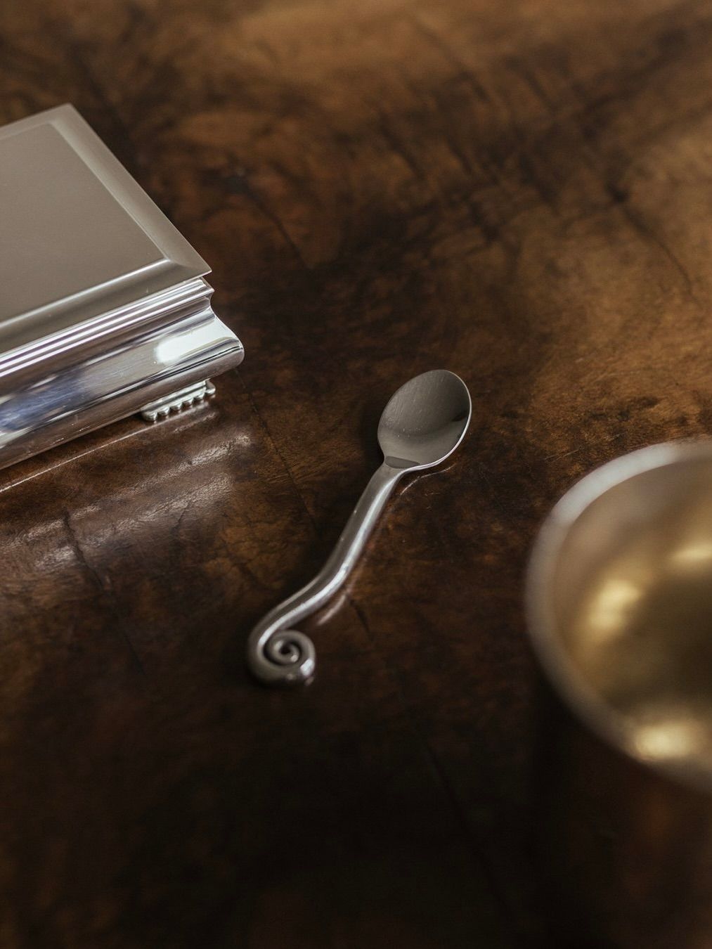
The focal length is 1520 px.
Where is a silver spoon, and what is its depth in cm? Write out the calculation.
Location: (403, 452)
Opposite edges: (261, 680), (455, 375)
Size in the image = √((455 − 261)² + (680 − 375)²) = 361 px
Real size ≈ 9.1 cm
Depth = focal length × real size ÷ size in the image = 1520 × 9.1 ÷ 361 = 38.3 cm
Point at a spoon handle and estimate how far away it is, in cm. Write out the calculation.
Location: (275, 629)
Opposite edges: (262, 680), (393, 468)
Size in the image = √((393 − 262)² + (680 − 468)²) = 249 px
Real size ≈ 5.9 cm
Depth = focal length × real size ÷ size in the image = 1520 × 5.9 ÷ 249 = 36.0 cm
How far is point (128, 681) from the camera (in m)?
0.352
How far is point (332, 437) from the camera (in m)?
0.400
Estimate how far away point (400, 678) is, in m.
0.352
